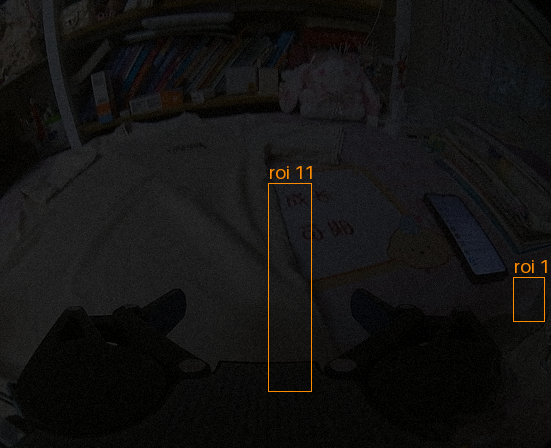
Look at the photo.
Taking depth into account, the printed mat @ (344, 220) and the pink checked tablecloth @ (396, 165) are 20 centimeters apart.
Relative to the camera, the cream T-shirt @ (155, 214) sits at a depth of 30 centimeters.
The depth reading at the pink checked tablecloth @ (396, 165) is 40 centimeters.
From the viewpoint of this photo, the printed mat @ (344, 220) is 29 centimeters away.
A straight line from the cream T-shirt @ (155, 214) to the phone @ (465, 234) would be 39 centimeters long.
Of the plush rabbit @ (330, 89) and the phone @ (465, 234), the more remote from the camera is the plush rabbit.
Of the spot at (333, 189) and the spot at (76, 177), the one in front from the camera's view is the spot at (333, 189).
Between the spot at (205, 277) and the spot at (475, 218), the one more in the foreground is the spot at (205, 277).
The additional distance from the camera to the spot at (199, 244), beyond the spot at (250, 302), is 5 centimeters.
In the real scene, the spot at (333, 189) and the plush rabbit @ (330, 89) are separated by 32 centimeters, point to point.
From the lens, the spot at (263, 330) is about 19 centimeters away.
